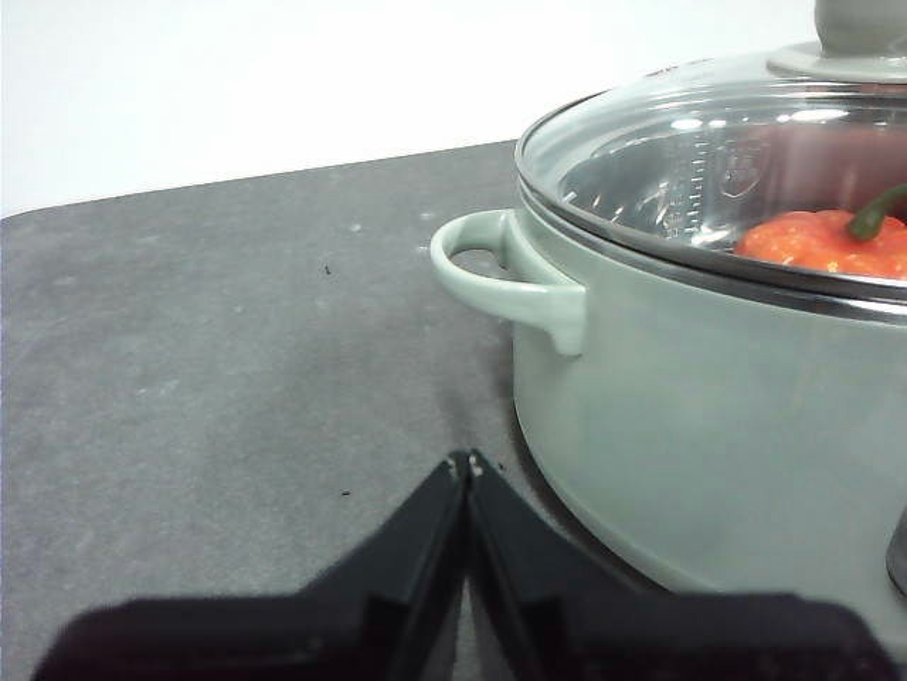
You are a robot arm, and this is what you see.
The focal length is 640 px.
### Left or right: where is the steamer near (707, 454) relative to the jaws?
Right

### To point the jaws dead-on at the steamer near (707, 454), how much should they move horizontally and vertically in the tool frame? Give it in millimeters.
Right 69 millimeters / down 22 millimeters

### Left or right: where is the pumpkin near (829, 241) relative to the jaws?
Right

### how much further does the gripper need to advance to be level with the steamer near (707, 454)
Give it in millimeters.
Approx. 45 millimeters

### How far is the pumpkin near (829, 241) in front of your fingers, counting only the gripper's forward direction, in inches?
Approx. 5.3 inches

